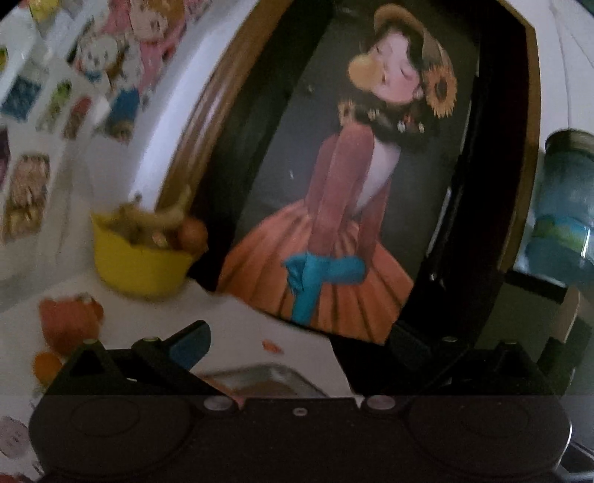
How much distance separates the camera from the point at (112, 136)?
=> 34.6 cm, roughly.
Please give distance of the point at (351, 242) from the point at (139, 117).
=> Close to 65.1 cm.
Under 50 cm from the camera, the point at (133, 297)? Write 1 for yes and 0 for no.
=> 1
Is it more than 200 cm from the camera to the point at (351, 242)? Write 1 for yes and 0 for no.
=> 0
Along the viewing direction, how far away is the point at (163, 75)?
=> It's about 40.1 cm away.
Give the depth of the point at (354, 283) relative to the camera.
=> 84.9 cm, roughly.
